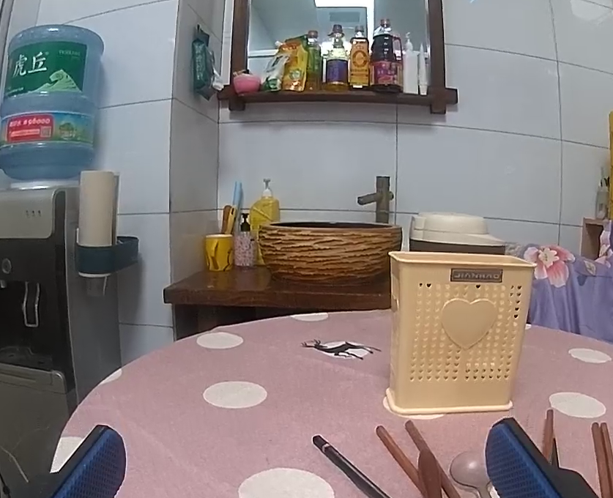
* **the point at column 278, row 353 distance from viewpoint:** 59 centimeters
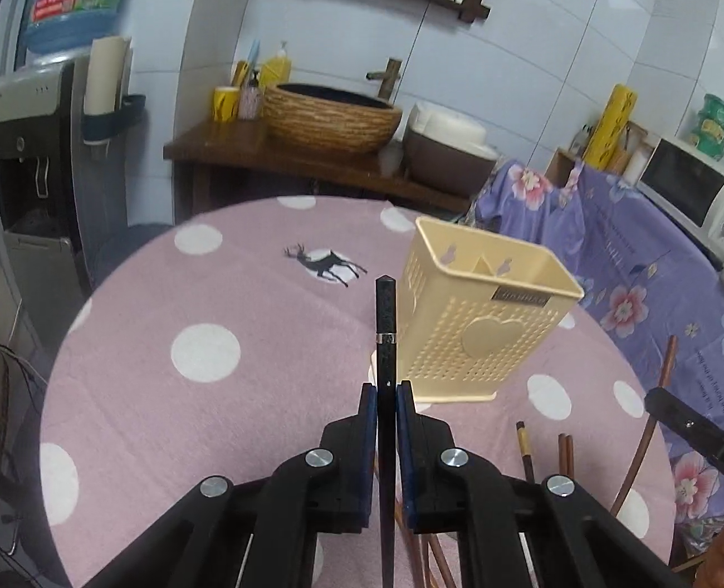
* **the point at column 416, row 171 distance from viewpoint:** 78 centimeters
